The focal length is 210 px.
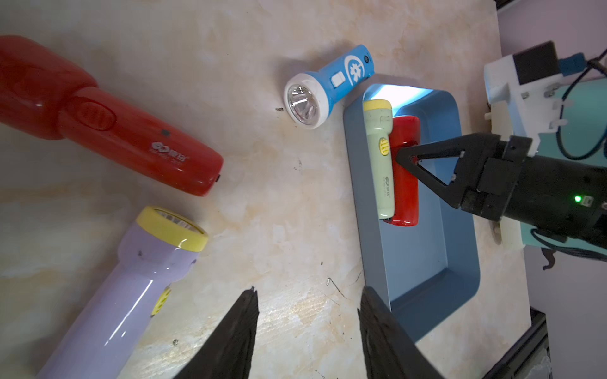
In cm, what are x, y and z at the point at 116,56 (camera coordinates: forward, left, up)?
(15.6, 13.9, 8.7)

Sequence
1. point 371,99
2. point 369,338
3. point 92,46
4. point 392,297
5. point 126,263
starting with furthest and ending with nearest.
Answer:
point 392,297 > point 371,99 > point 92,46 > point 126,263 > point 369,338

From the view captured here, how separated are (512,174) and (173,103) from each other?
10.98 inches

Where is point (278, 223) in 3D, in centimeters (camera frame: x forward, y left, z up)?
(20.8, 2.6, -3.8)

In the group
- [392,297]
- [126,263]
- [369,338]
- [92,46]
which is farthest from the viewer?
[392,297]

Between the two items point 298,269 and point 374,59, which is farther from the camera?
point 374,59

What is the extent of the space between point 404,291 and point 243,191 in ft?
0.817

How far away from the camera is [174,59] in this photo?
0.173m

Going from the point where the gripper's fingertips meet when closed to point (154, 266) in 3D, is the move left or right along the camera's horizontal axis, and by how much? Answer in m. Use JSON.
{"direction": "left", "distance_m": 0.089}

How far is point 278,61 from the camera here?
0.217 meters

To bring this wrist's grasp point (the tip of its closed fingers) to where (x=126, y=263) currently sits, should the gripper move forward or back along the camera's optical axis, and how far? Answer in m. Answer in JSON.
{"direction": "forward", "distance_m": 0.027}

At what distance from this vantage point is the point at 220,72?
19.0 centimetres

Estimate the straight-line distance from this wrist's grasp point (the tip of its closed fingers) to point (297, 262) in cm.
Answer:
12.3

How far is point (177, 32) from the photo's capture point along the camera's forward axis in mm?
175

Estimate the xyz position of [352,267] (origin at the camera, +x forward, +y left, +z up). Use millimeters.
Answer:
(247, -54, -93)

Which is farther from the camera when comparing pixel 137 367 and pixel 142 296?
pixel 137 367

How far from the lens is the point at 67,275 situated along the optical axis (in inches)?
5.39

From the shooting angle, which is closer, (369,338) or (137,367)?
(369,338)

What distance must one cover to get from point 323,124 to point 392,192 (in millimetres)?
104

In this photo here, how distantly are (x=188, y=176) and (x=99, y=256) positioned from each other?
81 mm

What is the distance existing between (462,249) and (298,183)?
0.899ft

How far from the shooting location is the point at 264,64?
210 mm

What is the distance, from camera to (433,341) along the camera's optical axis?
0.311m

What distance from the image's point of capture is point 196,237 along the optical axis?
141mm

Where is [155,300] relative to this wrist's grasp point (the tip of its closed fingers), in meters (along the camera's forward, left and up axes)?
(0.036, 0.093, -0.018)

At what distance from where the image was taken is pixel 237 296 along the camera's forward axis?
186mm

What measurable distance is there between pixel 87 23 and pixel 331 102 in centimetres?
18.9
